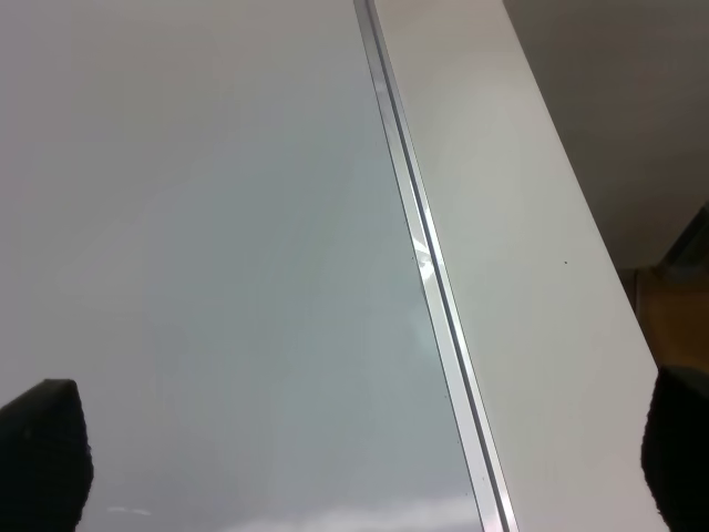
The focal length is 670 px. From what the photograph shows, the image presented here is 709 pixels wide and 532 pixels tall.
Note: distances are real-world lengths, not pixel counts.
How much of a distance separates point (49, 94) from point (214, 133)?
0.13 metres

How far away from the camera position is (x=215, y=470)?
34.5 cm

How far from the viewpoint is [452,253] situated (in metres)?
0.44

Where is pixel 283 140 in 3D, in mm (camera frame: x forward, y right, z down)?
(501, -52, -98)

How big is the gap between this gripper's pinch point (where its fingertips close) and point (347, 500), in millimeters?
236

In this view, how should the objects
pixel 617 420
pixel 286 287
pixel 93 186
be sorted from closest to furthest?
pixel 617 420 < pixel 286 287 < pixel 93 186

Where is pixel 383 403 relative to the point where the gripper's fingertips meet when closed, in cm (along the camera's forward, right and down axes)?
(25.3, 1.3, 4.4)

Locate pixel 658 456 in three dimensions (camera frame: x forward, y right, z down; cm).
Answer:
(11.8, 5.4, 3.2)

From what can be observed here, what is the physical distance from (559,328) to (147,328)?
24.8 centimetres

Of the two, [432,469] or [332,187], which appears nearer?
[432,469]

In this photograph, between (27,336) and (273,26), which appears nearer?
(27,336)

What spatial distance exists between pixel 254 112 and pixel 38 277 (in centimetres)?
20.1

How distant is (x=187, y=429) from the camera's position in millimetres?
358

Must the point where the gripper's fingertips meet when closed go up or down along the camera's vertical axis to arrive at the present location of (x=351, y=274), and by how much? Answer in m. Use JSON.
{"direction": "up", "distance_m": 0.028}

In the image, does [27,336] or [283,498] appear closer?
[283,498]

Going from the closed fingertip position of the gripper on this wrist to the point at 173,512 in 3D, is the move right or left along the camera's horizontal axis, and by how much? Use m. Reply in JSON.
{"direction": "left", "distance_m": 0.093}

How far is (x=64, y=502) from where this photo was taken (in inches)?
4.35

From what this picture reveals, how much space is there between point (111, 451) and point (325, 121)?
0.29 m

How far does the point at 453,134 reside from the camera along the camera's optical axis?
1.684ft

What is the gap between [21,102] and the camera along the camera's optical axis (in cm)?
51.1

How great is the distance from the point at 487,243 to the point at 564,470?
157 mm

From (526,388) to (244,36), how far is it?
383 millimetres

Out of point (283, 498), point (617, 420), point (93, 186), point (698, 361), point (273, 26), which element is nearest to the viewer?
point (283, 498)

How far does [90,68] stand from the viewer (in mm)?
539

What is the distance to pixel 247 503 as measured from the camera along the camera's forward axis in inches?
13.22

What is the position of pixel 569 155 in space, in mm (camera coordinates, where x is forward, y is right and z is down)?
(930, 302, -159)

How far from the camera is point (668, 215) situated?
1.07 metres
